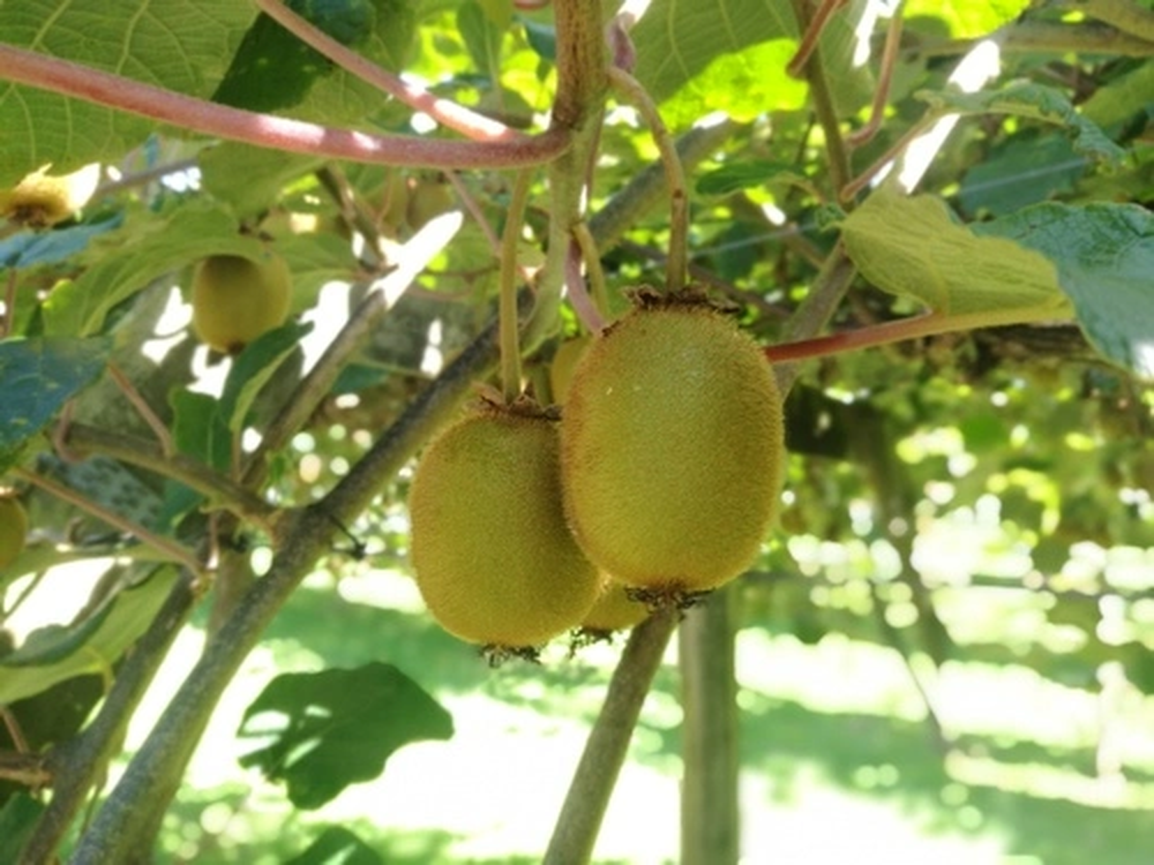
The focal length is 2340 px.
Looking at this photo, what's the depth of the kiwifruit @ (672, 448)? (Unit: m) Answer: Depth: 0.543 meters.
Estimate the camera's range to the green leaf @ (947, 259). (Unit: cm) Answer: 55.4 centimeters or so.
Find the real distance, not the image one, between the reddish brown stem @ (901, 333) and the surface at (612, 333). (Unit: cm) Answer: The distance is about 7.2 centimeters.
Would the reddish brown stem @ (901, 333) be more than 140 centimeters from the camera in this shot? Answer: No.
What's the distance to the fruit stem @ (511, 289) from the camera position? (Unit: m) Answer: Roughly 0.598 meters from the viewpoint.
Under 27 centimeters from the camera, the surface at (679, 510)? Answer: No.
